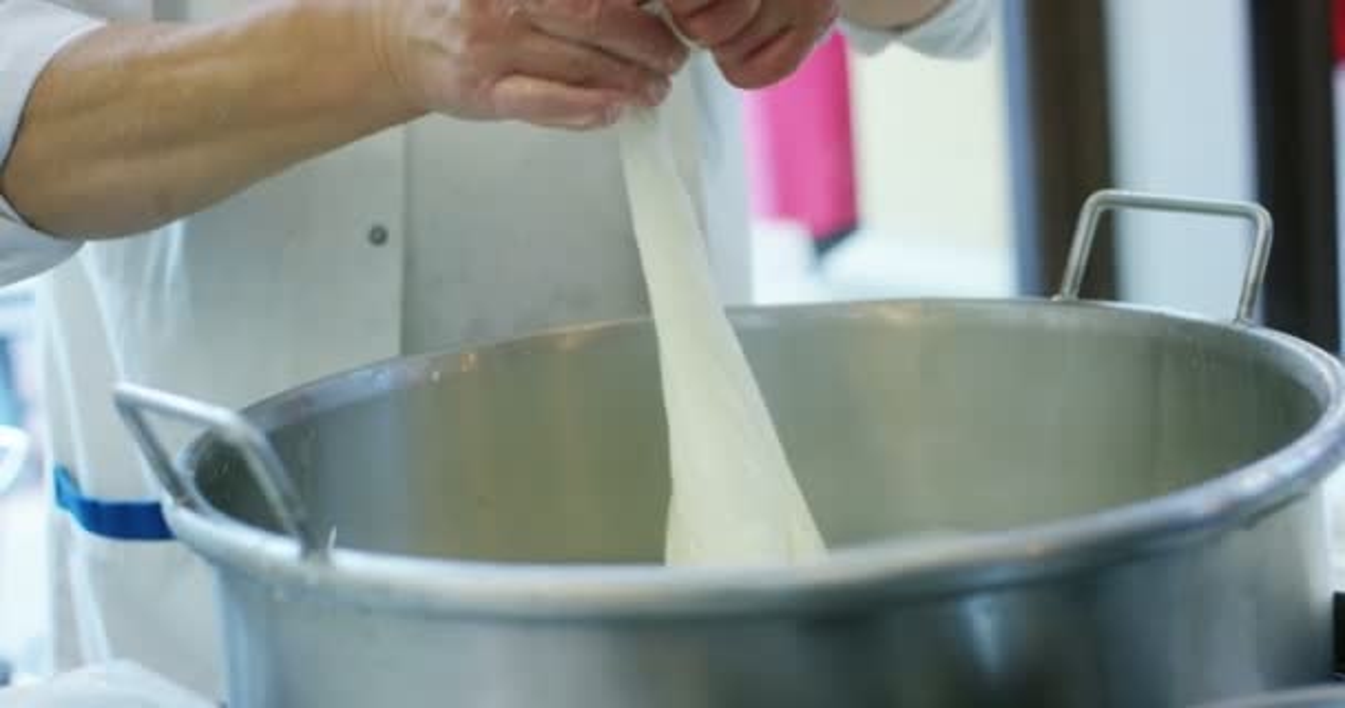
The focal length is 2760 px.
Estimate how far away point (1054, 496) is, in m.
1.477
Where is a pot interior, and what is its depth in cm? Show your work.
Location: (826, 399)
Edge pixels: (197, 470), (1321, 390)
Span in pixels = sqrt((1321 - 197)^2 + (470 - 390)^2) = 1127 px
True span: about 61.0 cm
Depth = focal length * true span / span in pixels = 2760 * 61.0 / 1127 = 149.4 cm
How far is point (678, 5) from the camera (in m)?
1.349
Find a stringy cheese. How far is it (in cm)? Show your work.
Location: (706, 383)
Edge pixels: (635, 109), (755, 560)
Span in pixels = sqrt((755 - 635)^2 + (560 - 109)^2) = 467 px
True span: about 24.0 cm
Depth = focal length * true span / span in pixels = 2760 * 24.0 / 467 = 141.8 cm
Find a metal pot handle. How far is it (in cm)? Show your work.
Location: (1177, 209)
Edge pixels: (1076, 231), (1268, 244)
Span in pixels = sqrt((1268 - 1076)^2 + (244 - 231)^2) = 192 px
True span: about 10.0 cm
Depth = focal length * true span / span in pixels = 2760 * 10.0 / 192 = 143.8 cm
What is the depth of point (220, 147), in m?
1.434
